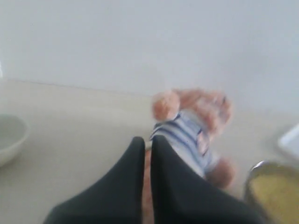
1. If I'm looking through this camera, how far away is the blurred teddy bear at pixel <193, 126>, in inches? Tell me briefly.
Its depth is about 15.4in.
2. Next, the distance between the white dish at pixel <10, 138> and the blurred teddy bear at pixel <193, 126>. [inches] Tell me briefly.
They're about 13.5in apart.
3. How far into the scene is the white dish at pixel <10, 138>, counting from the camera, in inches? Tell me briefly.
Approximately 17.2in.
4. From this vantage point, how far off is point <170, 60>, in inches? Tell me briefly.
Its depth is about 26.7in.
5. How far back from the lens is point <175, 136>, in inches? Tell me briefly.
Looks like 14.2in.
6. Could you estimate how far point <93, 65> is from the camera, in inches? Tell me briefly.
It's about 27.4in away.
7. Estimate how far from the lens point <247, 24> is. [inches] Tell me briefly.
Depth: 24.4in.
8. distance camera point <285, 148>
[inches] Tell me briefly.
21.9in from the camera.
